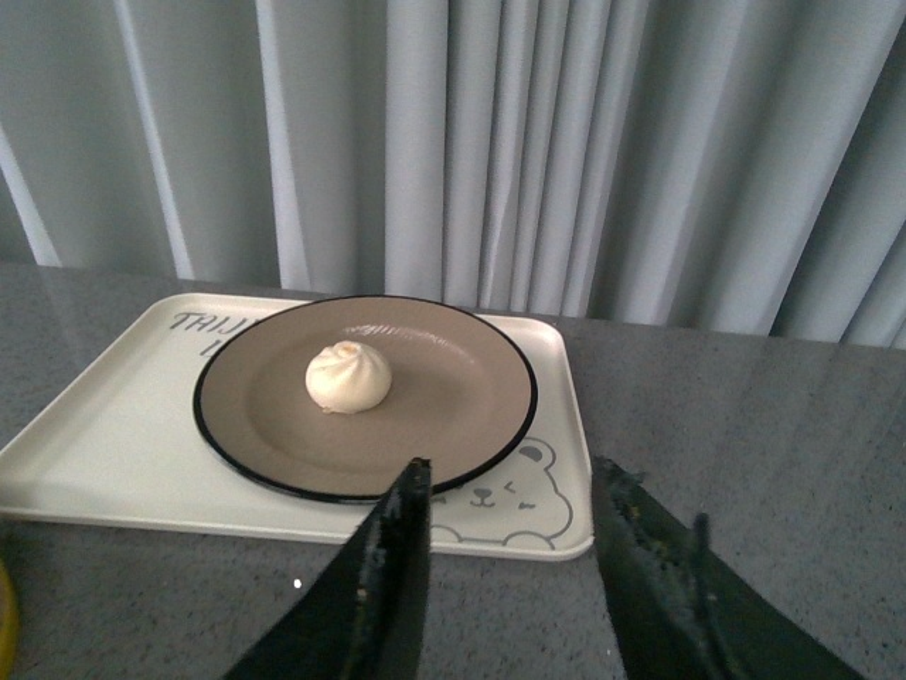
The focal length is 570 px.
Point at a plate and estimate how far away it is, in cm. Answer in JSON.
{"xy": [460, 403], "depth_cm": 40.6}
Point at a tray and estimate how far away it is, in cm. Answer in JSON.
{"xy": [115, 454], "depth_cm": 38.4}
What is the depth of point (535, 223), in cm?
52.6
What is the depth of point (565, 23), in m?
0.430
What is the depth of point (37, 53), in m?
0.505
